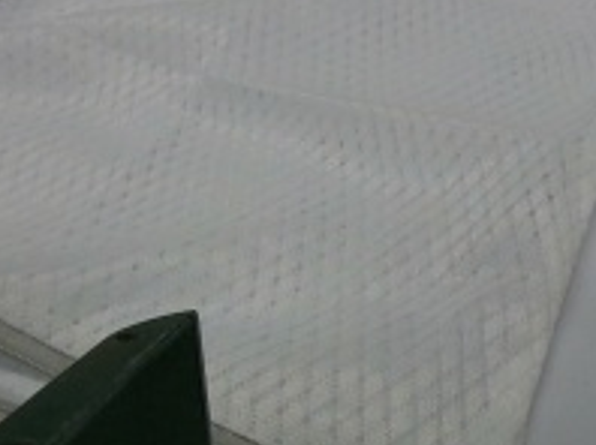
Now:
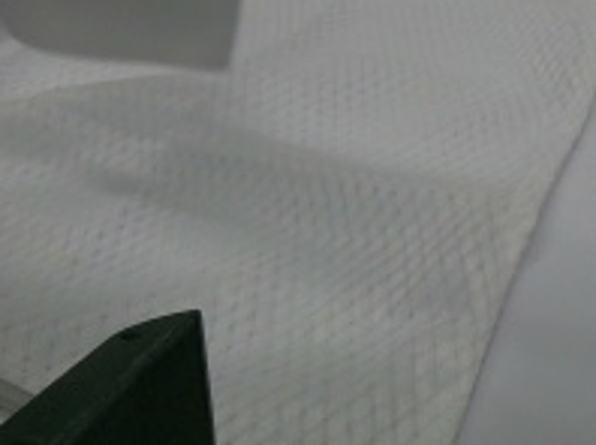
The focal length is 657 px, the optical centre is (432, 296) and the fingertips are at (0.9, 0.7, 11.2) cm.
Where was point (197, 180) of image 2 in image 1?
[232, 117]
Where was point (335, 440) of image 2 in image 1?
[399, 411]
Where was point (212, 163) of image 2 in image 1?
[248, 100]
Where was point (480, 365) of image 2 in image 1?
[554, 329]
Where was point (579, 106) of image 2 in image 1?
out of view
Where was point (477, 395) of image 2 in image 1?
[552, 363]
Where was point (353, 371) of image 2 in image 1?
[414, 333]
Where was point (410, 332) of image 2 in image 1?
[476, 290]
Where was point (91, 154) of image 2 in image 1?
[116, 87]
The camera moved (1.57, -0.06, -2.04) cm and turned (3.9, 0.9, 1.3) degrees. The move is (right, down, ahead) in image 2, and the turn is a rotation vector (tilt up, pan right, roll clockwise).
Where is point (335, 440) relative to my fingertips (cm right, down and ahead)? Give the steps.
Same point in image 1: (399, 411)
Lens distortion: small
Without the rotation = (399, 411) rotated by (-3.9, -0.9, -1.3) degrees = (391, 459)
Disparity in x = 391 - 335 = 56 px
Pixels from centre = 391 - 432 = -41 px
Depth = (focal length * move right - pixels from centre * move ahead) / disparity = (657 * 1.57 - (-41) * (-2.04)) / 56 = (1031.49 - 83.64) / 56 = 947.85 / 56 = 16.9 cm
Right of the camera = (x - centre x) * depth / focal length = (335 - 432) * 16.9 / 657 = -2.5 cm
Down from the camera = (y - centre y) * depth / focal length = (440 - 296) * 16.9 / 657 = 3.7 cm
From the fingertips = (right, down, depth) - fingertips = (-2.5, 3.7, 16.9) - (0.9, 0.7, 11.2) = (-3.4, 3.0, 5.7) cm
If I closed now, would that point be between the fingertips? no
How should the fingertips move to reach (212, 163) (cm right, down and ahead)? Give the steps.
Same point in image 1: (248, 100)
Lens distortion: small
Without the rotation = (248, 100) rotated by (-3.9, -0.9, -1.3) degrees = (236, 151)
Disparity in x = 236 - 212 = 24 px
Pixels from centre = 236 - 432 = -196 px
Depth = (focal length * move right - pixels from centre * move ahead) / disparity = (657 * 1.57 - (-196) * (-2.04)) / 24 = (1031.49 - 399.84) / 24 = 631.65 / 24 = 26.3 cm
Right of the camera = (x - centre x) * depth / focal length = (212 - 432) * 26.3 / 657 = -8.8 cm
Down from the camera = (y - centre y) * depth / focal length = (163 - 296) * 26.3 / 657 = -5.3 cm
From the fingertips = (right, down, depth) - fingertips = (-8.8, -5.3, 26.3) - (0.9, 0.7, 11.2) = (-9.7, -6.0, 15.1) cm
If I closed now, would that point be between the fingertips? no
